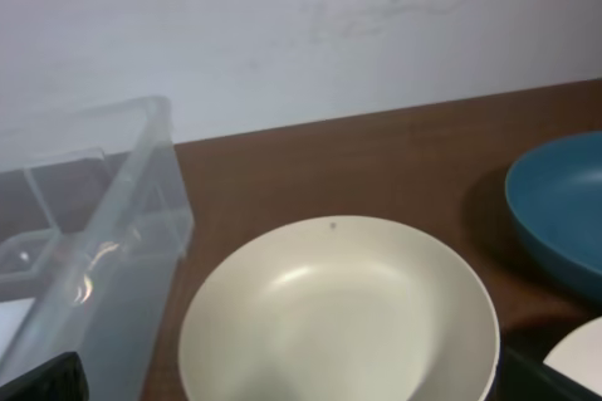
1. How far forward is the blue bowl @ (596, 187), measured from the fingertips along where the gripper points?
Roughly 11.2 inches.
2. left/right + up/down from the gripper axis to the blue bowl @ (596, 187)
11.4 inches right, 2.1 inches down.
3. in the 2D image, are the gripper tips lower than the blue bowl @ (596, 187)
Yes.
